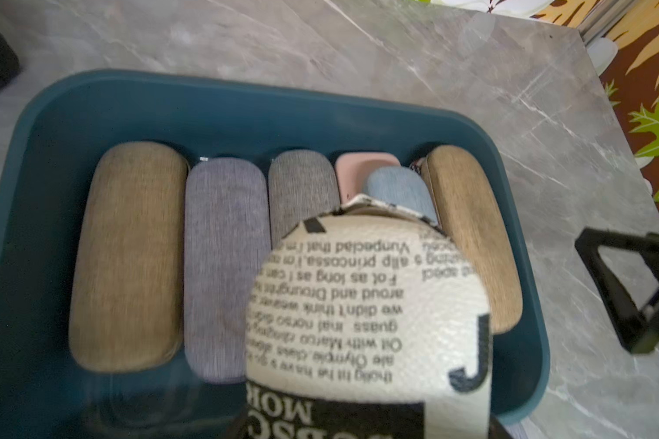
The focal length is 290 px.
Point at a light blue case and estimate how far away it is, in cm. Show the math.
Location: (400, 190)
Edge pixels: (370, 174), (432, 200)
Apparent size = √((432 − 370)² + (200 − 174)²) = 67 px
True size ≈ 5.7 cm
Distance from the camera = focal length × true size ÷ apparent size = 290 × 5.7 ÷ 67 = 24.7 cm
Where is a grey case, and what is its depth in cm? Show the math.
Location: (300, 186)
Edge pixels: (269, 199), (339, 195)
Apparent size = √((339 − 269)² + (199 − 195)²) = 70 px
True size ≈ 5.8 cm
Distance from the camera = focal length × true size ÷ apparent size = 290 × 5.8 ÷ 70 = 24.0 cm
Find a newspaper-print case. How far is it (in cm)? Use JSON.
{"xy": [361, 302], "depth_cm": 6.1}
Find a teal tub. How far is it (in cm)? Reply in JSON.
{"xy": [60, 104], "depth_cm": 18.6}
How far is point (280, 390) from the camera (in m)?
0.063
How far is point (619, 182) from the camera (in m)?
0.441
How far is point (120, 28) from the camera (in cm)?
27.9
